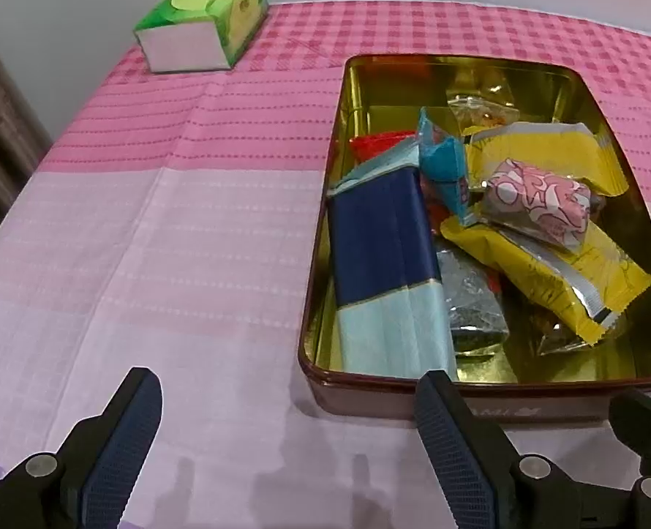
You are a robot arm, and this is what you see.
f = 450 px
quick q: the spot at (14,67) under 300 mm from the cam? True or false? False
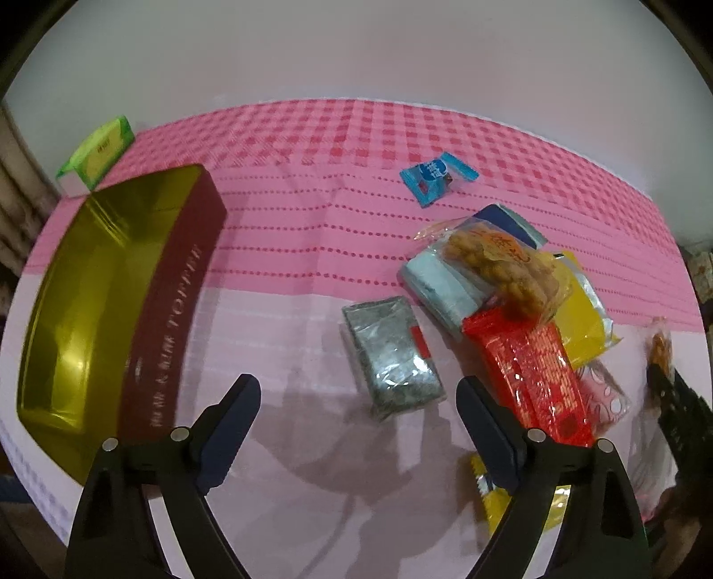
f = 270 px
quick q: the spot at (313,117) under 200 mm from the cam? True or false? False
